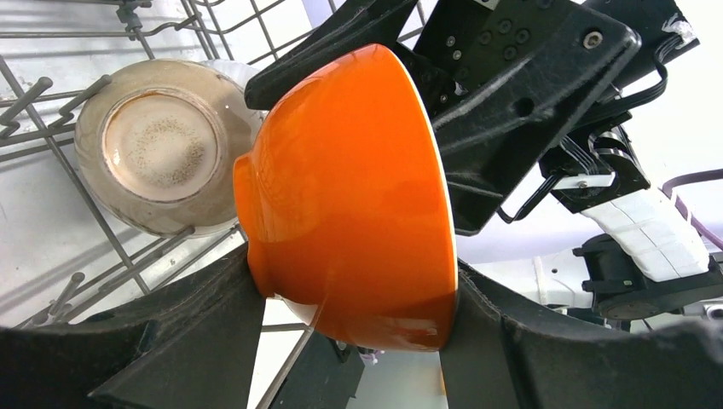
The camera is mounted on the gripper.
> What size is the orange bowl near (339,183) along its longest edge?
Options: 90 mm | 173 mm
90 mm
> How far back from the lens is the white bowl near (166,128)?
Options: 187 mm | 91 mm | 44 mm
187 mm
